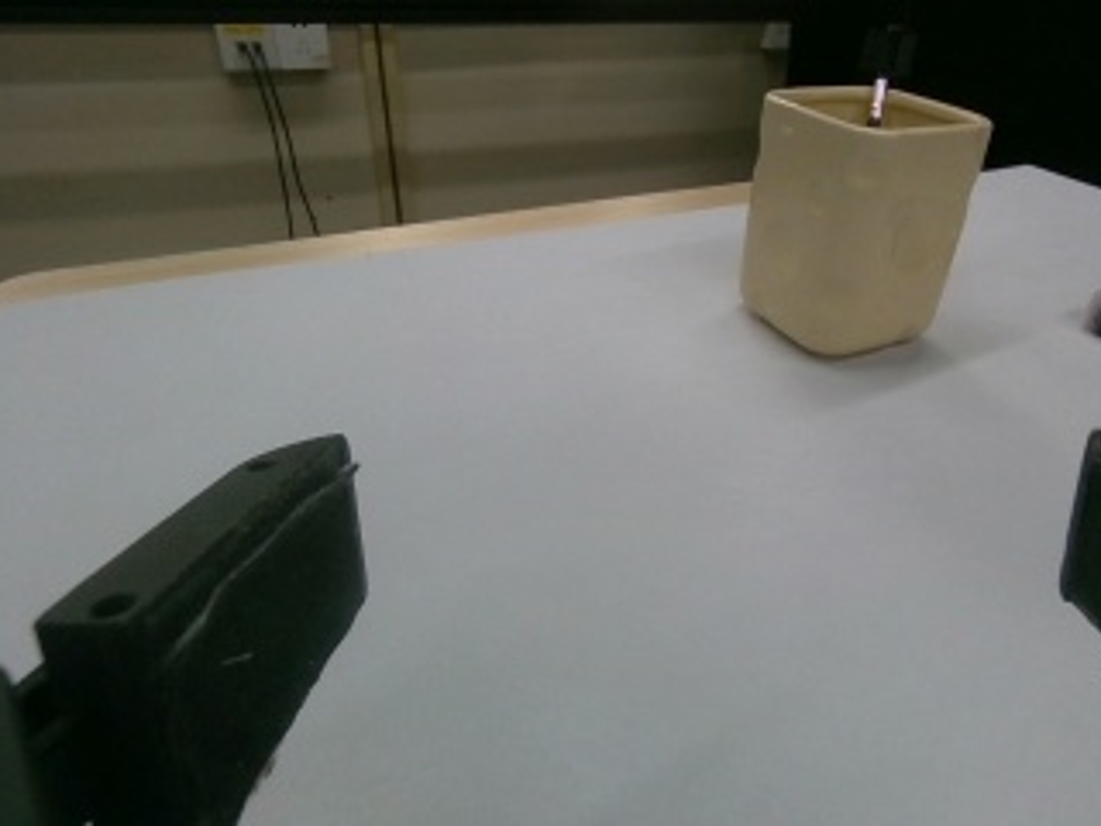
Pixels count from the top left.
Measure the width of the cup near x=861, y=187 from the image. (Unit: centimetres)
approx. 9.6 cm
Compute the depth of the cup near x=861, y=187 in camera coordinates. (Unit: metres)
approx. 0.308 m
